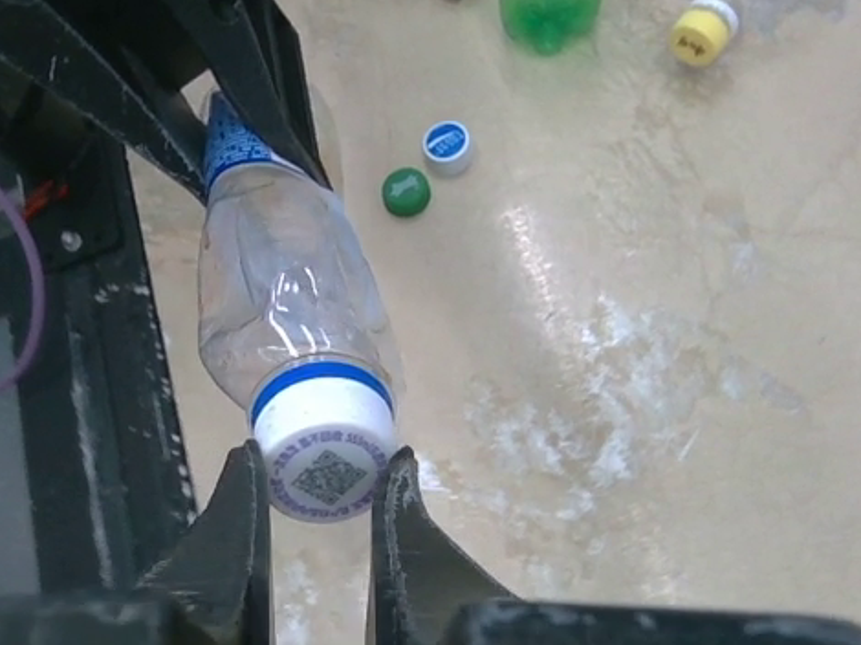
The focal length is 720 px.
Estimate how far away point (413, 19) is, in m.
0.49
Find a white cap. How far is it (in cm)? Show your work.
Pixel: (325, 424)
Edges: (309, 365), (347, 517)
Span in the image = sqrt((347 - 309)**2 + (517 - 365)**2) = 157 px
True span ~ 3.2 cm
Distance from the camera = focal length * true span / span in the image = 720 * 3.2 / 157 = 14.7 cm
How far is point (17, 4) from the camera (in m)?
0.18
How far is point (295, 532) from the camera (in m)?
0.10
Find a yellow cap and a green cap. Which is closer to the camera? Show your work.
Yellow cap: pixel (698, 35), depth ~ 39.1 cm
Green cap: pixel (405, 191), depth ~ 44.5 cm
Comparison: 39.1 < 44.5
Closer: yellow cap
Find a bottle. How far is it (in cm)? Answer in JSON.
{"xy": [295, 332], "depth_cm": 15.9}
